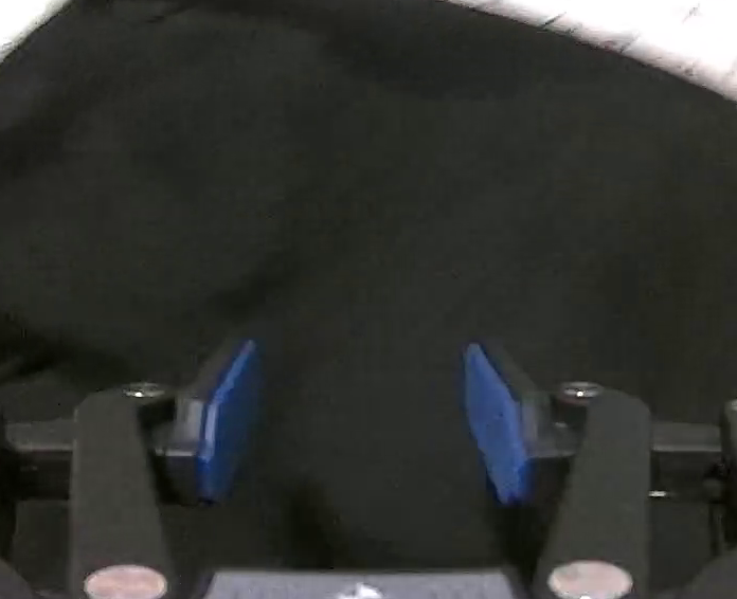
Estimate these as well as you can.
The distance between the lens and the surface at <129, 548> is 7 centimeters.
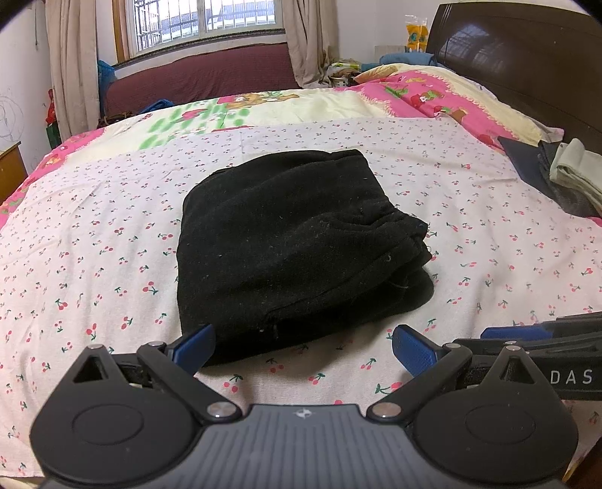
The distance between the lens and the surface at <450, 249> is 27 centimeters.
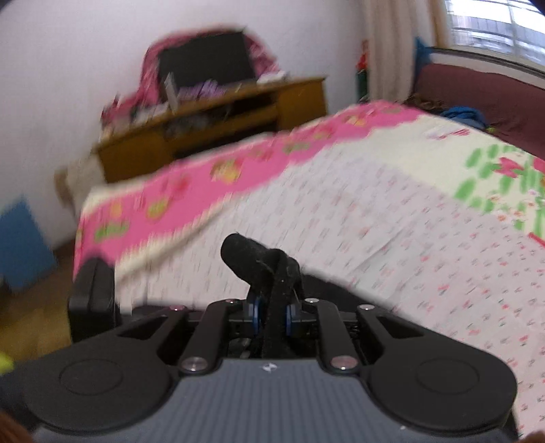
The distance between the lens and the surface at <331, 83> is 193 centimeters.
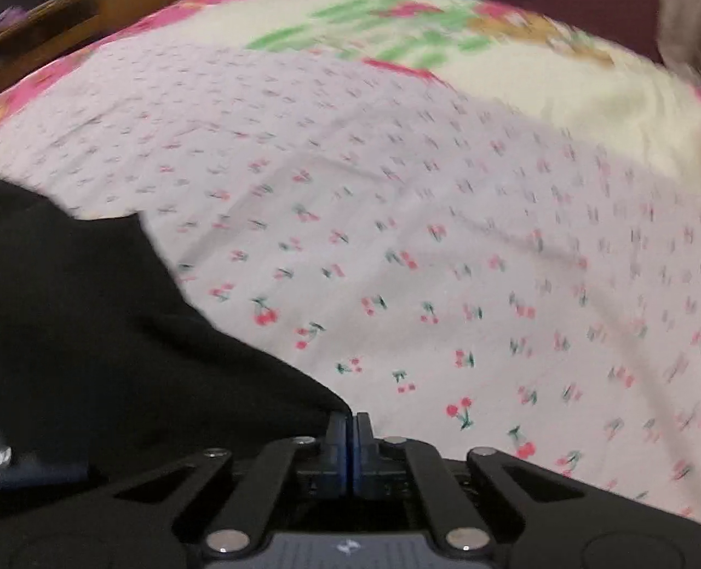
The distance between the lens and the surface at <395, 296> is 24 centimeters.
